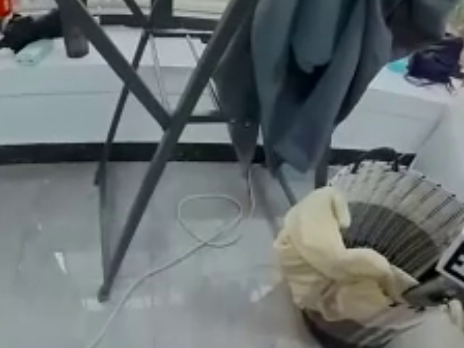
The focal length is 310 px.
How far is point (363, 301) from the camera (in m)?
0.533
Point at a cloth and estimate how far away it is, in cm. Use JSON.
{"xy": [332, 280], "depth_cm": 54.3}
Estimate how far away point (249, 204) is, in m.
1.102
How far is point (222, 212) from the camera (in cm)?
105.8
